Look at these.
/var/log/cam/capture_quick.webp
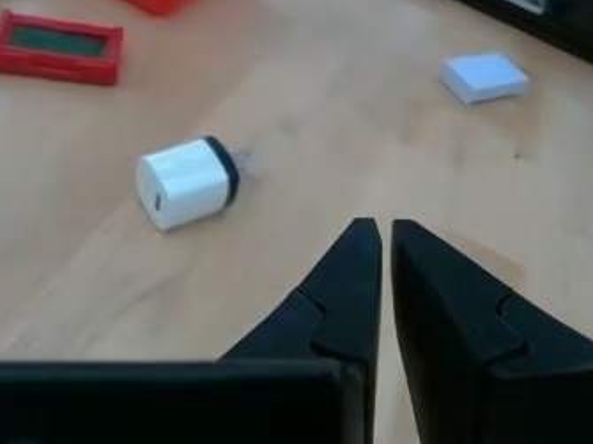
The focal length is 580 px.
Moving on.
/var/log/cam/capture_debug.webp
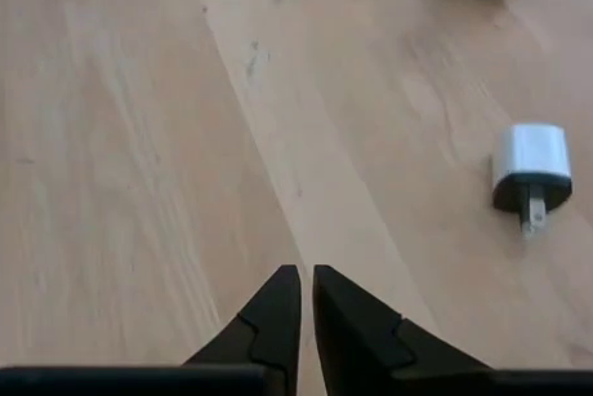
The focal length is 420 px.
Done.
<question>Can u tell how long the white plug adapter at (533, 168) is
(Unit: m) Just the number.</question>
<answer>0.05</answer>
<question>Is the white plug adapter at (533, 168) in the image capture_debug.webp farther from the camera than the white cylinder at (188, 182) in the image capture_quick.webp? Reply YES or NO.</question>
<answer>NO</answer>
